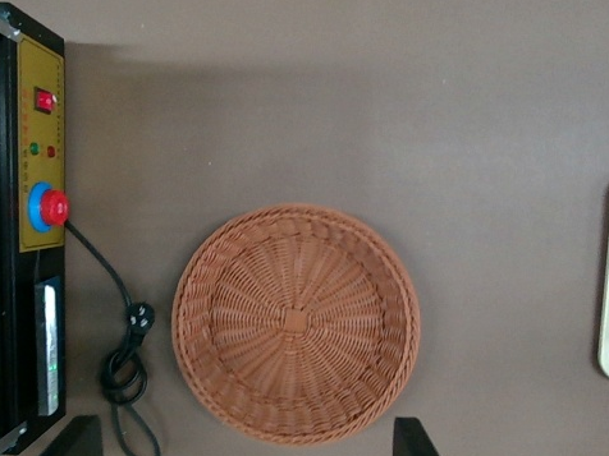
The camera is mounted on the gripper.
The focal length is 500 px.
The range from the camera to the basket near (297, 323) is 61 cm.
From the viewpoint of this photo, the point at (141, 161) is 63 cm away.
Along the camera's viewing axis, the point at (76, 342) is 64 cm out.
